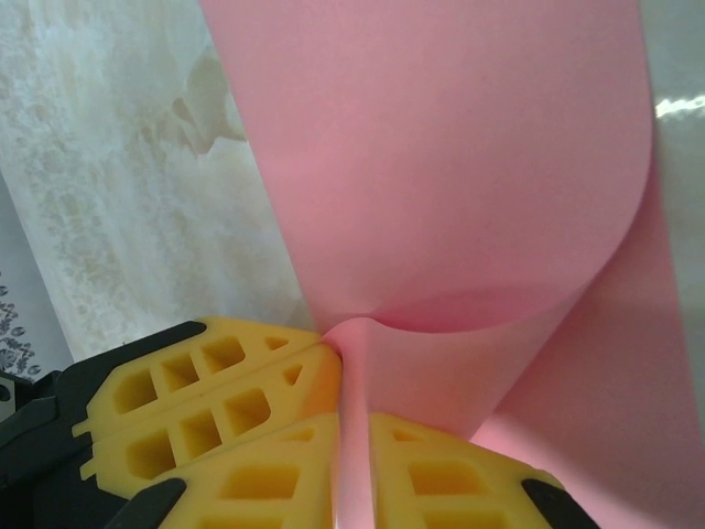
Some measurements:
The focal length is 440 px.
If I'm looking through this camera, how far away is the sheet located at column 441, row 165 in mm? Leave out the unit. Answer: 84
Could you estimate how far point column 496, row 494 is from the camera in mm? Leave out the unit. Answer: 59
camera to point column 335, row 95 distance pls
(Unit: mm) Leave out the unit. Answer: 98
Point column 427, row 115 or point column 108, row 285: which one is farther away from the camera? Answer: point column 108, row 285
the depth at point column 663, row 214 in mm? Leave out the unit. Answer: 61
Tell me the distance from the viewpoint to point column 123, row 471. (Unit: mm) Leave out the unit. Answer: 92
